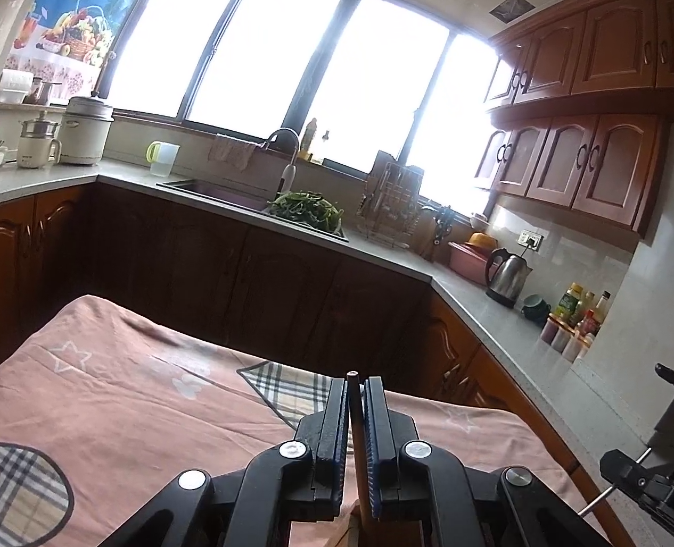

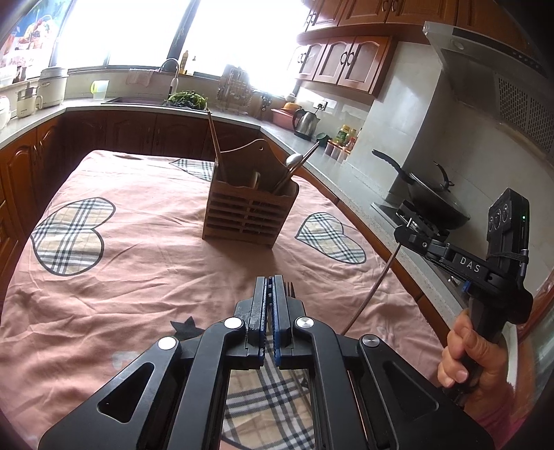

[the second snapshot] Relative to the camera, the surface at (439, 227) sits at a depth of 61.5 cm.
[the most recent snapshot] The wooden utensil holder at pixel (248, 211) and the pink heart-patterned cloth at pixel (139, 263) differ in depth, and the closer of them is the pink heart-patterned cloth.
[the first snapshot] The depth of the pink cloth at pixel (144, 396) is 29.6 cm.
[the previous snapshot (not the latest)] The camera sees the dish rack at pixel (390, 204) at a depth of 152.3 cm.
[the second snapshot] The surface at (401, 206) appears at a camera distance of 71.3 cm.
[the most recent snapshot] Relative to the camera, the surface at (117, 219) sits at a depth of 32.4 cm.
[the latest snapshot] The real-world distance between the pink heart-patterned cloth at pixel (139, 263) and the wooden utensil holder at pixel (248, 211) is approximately 19.8 cm.
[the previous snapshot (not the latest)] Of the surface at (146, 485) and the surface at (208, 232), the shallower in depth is the surface at (146, 485).
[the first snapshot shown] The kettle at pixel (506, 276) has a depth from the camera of 129.0 cm.
